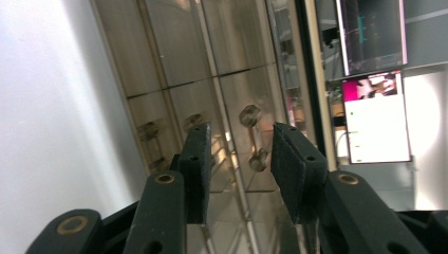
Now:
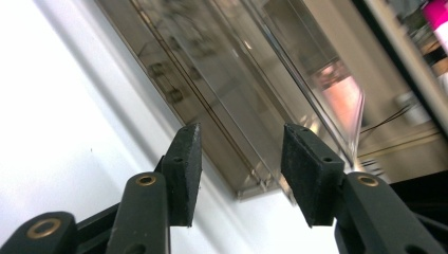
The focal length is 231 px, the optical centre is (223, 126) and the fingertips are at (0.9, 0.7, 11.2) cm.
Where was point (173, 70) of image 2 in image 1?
[166, 129]
